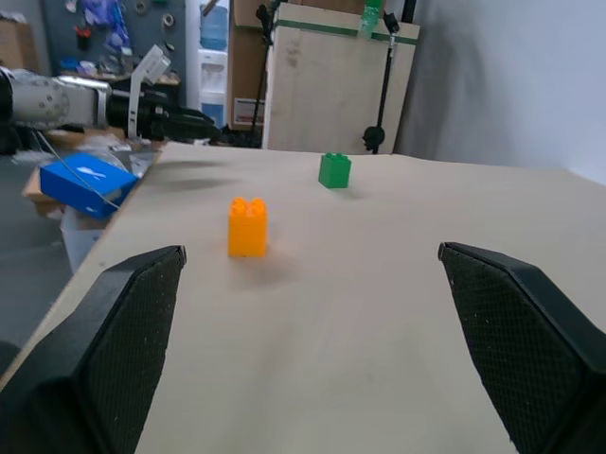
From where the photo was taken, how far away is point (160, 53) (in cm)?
44.0

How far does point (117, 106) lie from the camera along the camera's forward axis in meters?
0.44

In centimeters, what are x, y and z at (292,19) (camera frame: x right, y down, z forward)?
(-1.6, -66.0, 117.6)

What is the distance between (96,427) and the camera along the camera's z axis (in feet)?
0.19

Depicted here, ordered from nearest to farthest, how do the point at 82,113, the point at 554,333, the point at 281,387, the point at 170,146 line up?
the point at 554,333 → the point at 281,387 → the point at 82,113 → the point at 170,146

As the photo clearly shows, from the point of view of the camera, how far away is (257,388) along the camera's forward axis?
18.9 cm

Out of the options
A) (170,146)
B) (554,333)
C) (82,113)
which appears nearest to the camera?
(554,333)

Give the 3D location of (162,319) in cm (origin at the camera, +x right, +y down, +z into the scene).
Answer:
(-3.1, 2.1, 8.5)

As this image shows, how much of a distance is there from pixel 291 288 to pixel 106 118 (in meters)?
0.33

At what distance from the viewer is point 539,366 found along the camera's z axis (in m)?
0.07

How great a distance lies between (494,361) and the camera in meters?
0.08

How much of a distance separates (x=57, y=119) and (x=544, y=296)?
0.48 m

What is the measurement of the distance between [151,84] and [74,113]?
0.307 ft

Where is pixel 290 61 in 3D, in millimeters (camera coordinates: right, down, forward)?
(-23, -546, 1231)

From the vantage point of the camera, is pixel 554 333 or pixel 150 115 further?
pixel 150 115

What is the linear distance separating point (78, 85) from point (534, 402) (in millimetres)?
496

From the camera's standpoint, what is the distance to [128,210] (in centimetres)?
36.2

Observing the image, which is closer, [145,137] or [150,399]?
[150,399]

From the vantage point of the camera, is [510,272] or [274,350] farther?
[274,350]

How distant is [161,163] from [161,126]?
5.5 cm

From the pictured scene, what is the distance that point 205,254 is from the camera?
29.9cm

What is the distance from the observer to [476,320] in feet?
0.28
